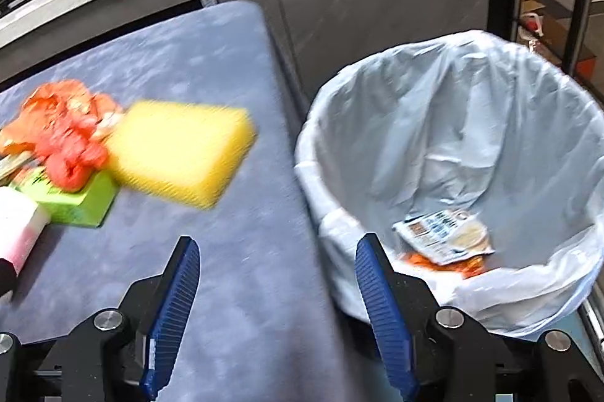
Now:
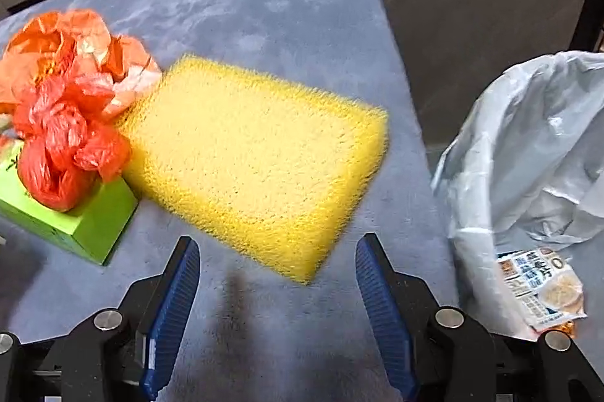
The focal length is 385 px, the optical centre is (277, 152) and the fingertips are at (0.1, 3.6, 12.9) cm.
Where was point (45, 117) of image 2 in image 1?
[61, 139]
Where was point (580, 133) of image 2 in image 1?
[427, 105]
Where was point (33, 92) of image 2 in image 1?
[46, 132]
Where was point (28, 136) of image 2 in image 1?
[47, 156]
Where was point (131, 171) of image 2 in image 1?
[111, 168]
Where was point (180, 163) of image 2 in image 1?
[138, 156]
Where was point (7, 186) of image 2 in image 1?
[35, 192]
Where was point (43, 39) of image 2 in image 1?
[45, 101]
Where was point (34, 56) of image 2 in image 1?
[41, 113]
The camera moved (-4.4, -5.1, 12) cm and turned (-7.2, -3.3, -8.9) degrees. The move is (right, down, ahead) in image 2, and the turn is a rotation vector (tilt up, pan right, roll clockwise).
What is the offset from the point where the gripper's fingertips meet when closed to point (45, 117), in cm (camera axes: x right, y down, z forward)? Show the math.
Same point in image 1: (61, 139)
Lens distortion: too large to triangulate
Estimated depth ≈ 14.0 cm
Right of the camera ≈ -9.8 cm
Down from the camera ≈ -1.5 cm
Offset = (right, down, depth) − fingertips = (-9.8, -1.5, 14.0) − (0.1, 3.6, 12.9) = (-9.9, -5.1, 1.1) cm
Is that point where the fingertips would close? no
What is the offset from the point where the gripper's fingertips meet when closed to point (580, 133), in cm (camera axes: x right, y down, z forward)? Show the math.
Same point in image 1: (427, 105)
Lens distortion: too large to triangulate
Estimated depth ≈ 21.3 cm
Right of the camera ≈ 21.9 cm
Down from the camera ≈ -1.3 cm
Offset = (right, down, depth) − fingertips = (21.9, -1.3, 21.3) − (0.1, 3.6, 12.9) = (21.8, -4.9, 8.4) cm
Is that point where the fingertips would close? no
